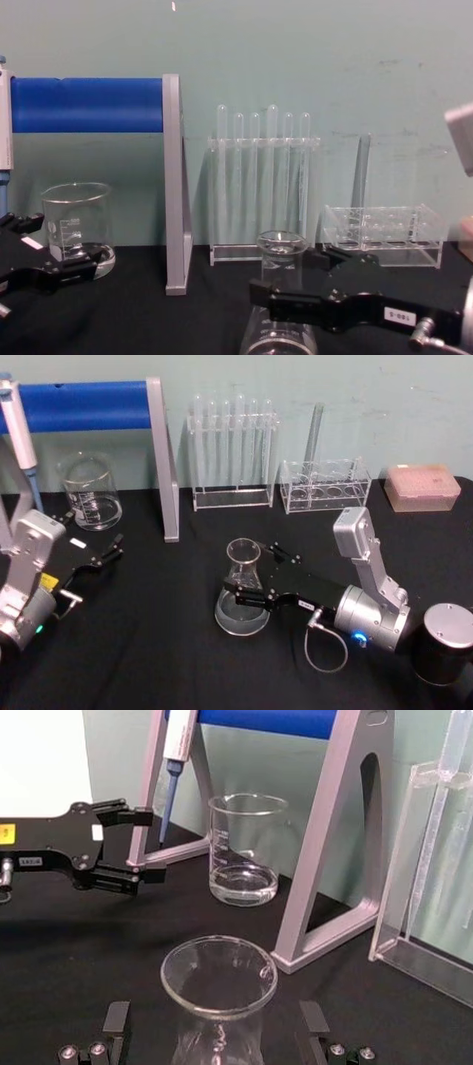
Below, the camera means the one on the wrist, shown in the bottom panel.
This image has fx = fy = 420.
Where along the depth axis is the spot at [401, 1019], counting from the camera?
35.4 centimetres
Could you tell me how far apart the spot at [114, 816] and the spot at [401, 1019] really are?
30.6 centimetres
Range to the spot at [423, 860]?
38.6 centimetres
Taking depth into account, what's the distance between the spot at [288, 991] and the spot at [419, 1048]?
10.7 centimetres
